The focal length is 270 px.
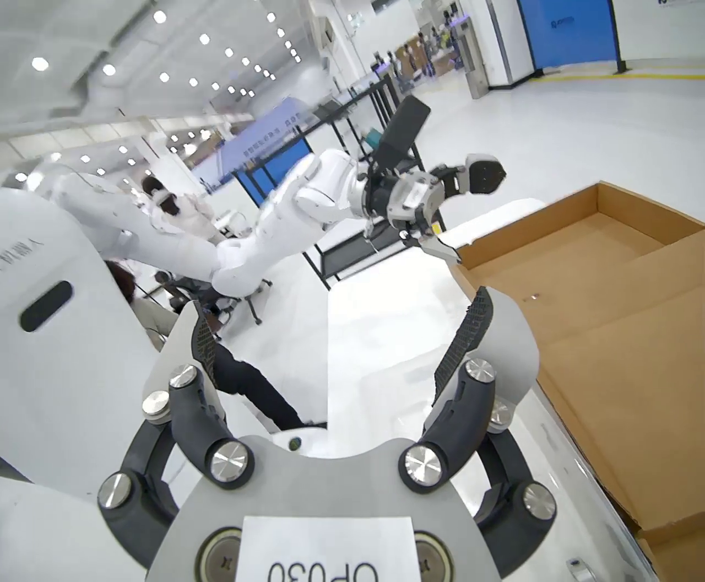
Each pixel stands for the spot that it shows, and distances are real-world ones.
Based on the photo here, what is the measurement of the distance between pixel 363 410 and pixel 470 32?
5.20 m

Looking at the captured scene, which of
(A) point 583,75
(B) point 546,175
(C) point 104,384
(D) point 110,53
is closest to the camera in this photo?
(C) point 104,384

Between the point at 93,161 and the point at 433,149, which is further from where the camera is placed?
the point at 93,161

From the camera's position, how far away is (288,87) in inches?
193.50

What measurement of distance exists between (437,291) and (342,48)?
551.5 centimetres

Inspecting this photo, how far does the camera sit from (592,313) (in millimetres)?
329

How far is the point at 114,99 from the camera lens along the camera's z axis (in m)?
3.99

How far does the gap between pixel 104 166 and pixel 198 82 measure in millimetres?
2291

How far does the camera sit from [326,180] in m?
0.40

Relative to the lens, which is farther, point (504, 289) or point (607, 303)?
point (504, 289)

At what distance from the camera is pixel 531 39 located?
2782 millimetres

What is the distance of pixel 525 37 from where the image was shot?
2.97 m

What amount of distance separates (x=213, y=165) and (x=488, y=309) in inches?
211.52

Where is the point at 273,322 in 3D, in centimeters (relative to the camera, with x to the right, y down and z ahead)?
(-55.1, 24.2, 240.0)

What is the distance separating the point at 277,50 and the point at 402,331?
20.568ft

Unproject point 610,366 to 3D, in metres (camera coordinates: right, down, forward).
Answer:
(0.327, 0.079, 0.281)

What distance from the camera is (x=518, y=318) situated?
0.286 ft

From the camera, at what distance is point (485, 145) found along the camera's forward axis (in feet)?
9.00

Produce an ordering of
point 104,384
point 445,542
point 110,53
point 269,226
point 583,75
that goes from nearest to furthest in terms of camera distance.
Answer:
point 445,542
point 104,384
point 269,226
point 583,75
point 110,53

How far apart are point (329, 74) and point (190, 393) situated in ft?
21.06

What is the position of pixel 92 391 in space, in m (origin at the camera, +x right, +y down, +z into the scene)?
(-0.263, 0.101, 0.285)

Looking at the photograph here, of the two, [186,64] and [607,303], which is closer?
[607,303]

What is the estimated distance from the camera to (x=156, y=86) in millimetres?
4267
